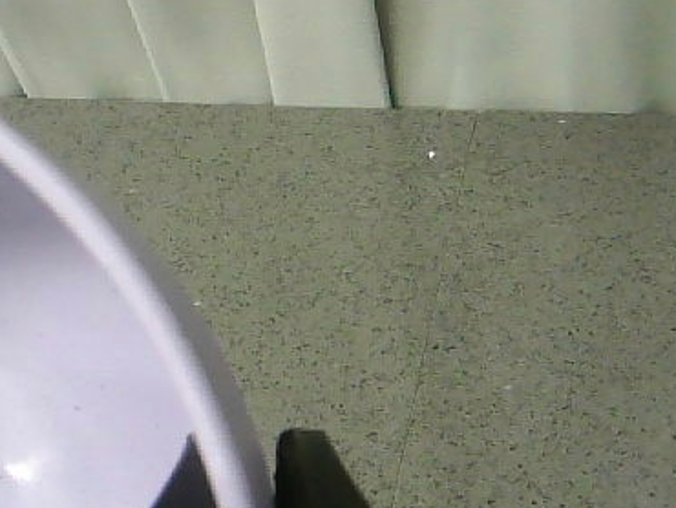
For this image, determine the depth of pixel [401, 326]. Approx. 55.2cm.
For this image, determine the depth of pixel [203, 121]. Approx. 71.1cm.
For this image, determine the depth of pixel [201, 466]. Approx. 10.0cm.
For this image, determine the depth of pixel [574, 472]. Approx. 47.4cm.
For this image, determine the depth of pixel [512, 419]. Approx. 50.0cm.
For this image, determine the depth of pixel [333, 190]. Approx. 63.7cm.
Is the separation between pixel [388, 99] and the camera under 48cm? No.
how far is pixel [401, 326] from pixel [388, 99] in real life Approx. 20.7cm.
